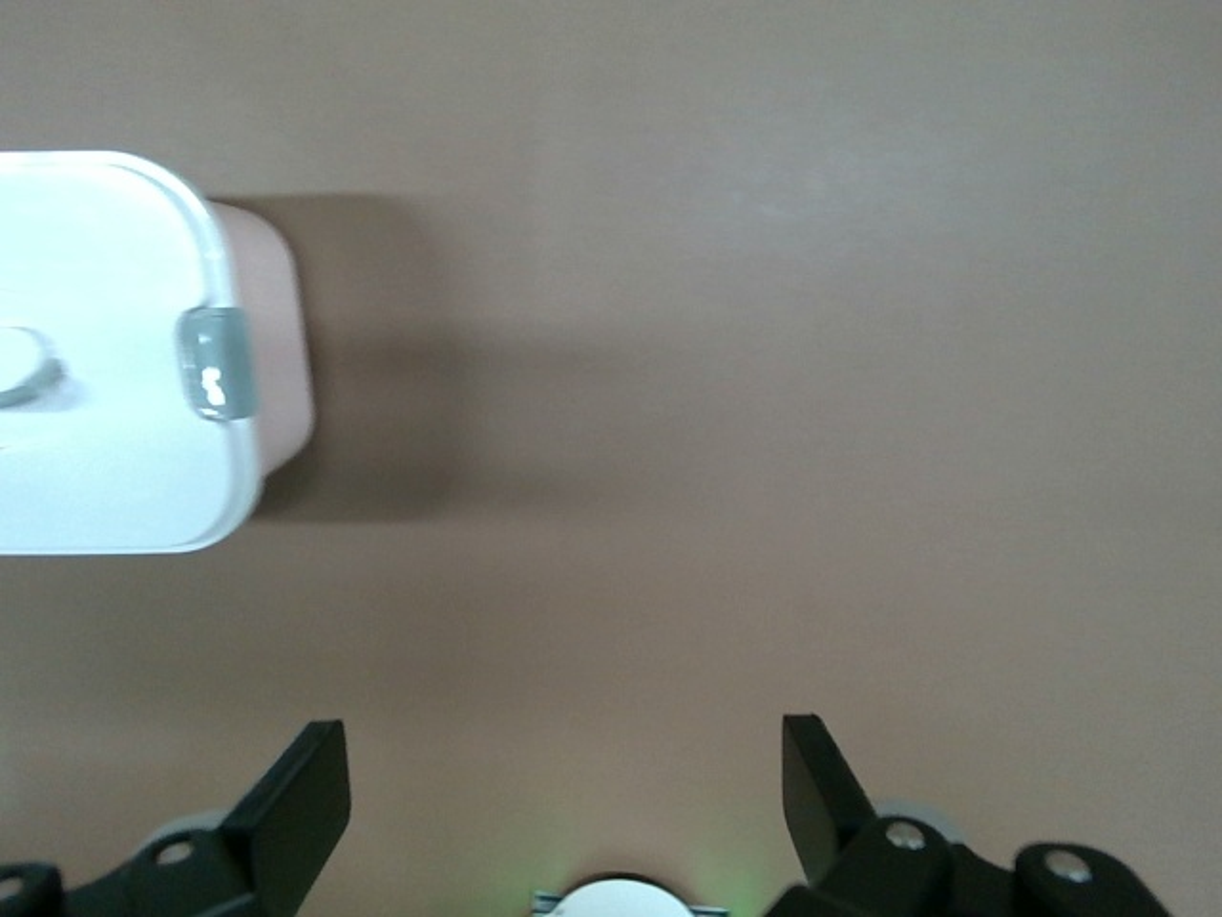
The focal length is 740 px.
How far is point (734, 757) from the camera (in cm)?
65.0
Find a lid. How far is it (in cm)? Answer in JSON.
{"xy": [128, 457], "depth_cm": 44.8}
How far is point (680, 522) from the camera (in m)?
0.59
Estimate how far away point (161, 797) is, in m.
0.71
